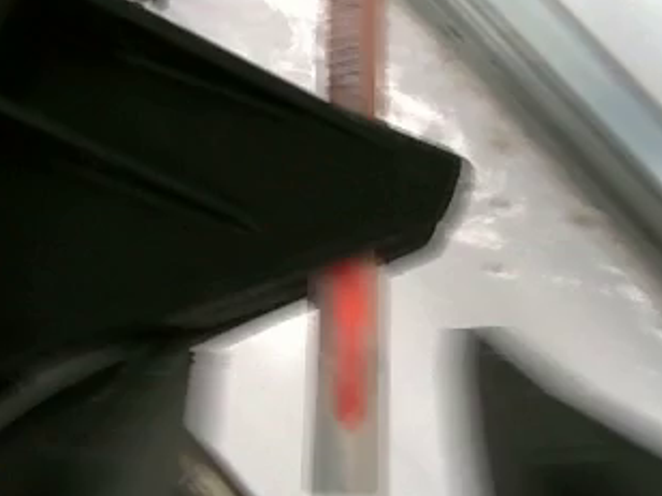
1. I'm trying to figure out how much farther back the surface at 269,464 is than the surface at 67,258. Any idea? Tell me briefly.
The surface at 269,464 sits 53.3 centimetres further back.
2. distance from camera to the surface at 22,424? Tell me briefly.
Approximately 13.1 centimetres.
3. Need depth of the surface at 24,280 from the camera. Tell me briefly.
12.7 centimetres from the camera.
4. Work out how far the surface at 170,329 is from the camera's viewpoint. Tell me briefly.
13.1 centimetres or so.
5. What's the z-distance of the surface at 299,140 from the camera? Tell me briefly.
It's about 13.8 centimetres away.
